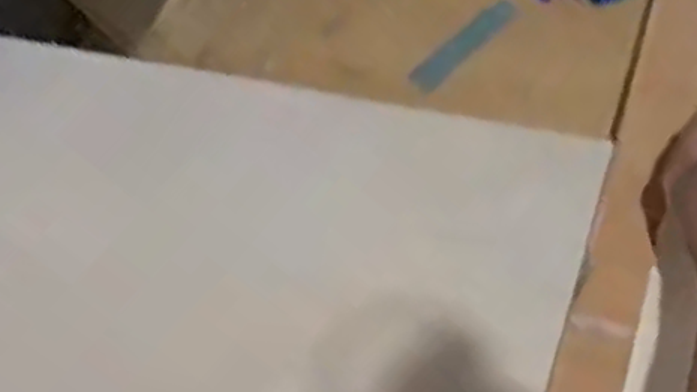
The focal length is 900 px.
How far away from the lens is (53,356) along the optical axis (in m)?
0.620

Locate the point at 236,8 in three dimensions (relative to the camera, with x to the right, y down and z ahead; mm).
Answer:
(-93, -165, 850)

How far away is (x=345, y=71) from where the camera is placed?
786mm

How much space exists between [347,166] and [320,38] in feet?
0.625

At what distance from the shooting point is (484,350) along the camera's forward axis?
1.762 ft

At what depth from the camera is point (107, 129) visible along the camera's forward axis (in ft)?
2.352

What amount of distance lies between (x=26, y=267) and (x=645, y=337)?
1.360 feet

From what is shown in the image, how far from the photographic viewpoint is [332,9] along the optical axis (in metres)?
0.819

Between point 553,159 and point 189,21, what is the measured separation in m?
0.389

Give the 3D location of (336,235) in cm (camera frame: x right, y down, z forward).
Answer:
(-0.6, 2.8, 64.1)

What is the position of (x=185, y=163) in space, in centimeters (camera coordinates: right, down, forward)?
(-11.1, -2.1, 68.0)

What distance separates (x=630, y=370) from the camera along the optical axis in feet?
1.712

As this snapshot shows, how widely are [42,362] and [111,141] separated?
0.174 m

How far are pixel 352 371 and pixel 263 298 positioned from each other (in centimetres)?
11.2

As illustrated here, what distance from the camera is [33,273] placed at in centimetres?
65.6

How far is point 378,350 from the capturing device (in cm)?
55.3

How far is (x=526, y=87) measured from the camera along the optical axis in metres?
0.754

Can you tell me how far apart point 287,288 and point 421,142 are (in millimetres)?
138
